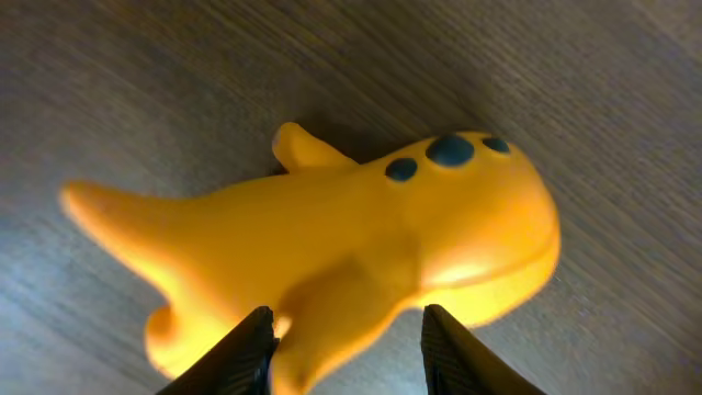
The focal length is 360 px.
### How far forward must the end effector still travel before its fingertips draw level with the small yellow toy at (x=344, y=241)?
0.9 inches

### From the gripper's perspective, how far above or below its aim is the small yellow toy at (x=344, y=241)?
up 0.4 inches

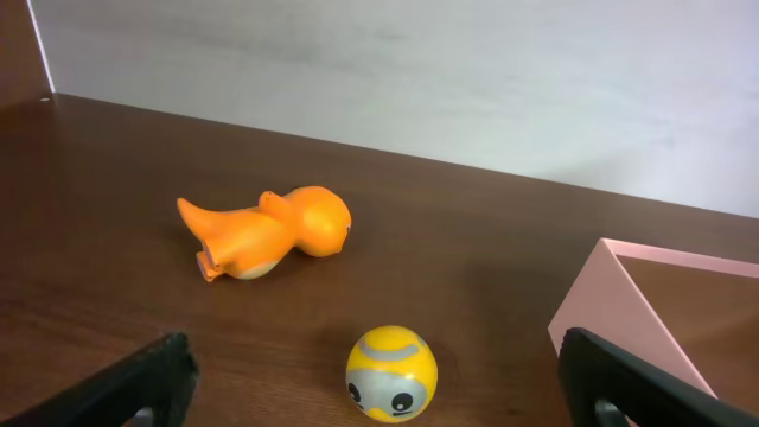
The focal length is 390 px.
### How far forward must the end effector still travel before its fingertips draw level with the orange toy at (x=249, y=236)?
7.7 inches

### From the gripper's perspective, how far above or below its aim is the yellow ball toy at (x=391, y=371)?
down 4.3 inches

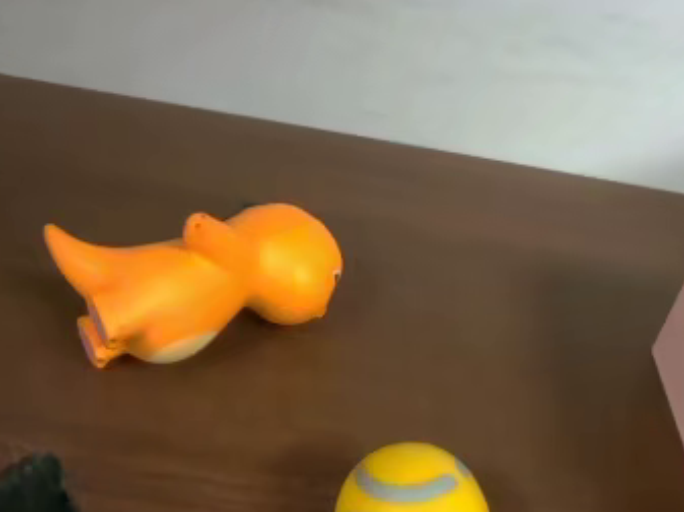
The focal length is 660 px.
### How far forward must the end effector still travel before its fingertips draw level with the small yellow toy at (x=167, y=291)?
7.6 inches

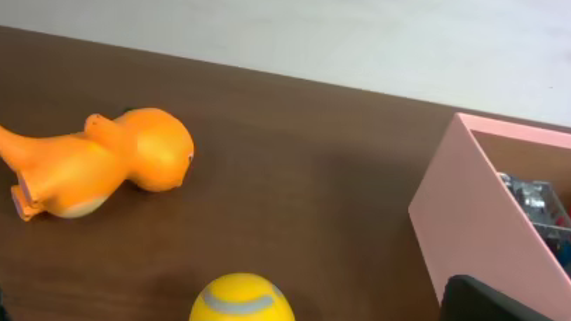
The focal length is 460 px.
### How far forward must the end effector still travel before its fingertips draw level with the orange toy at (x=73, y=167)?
7.7 inches

